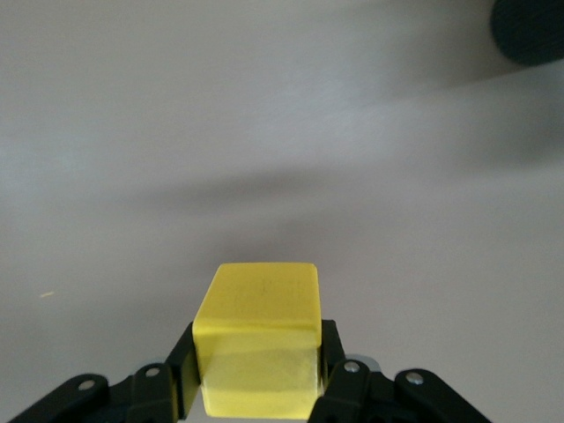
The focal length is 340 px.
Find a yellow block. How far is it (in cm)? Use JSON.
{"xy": [257, 322], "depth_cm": 13.1}
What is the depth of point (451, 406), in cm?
9.3
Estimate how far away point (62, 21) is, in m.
0.373
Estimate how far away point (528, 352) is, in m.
0.424
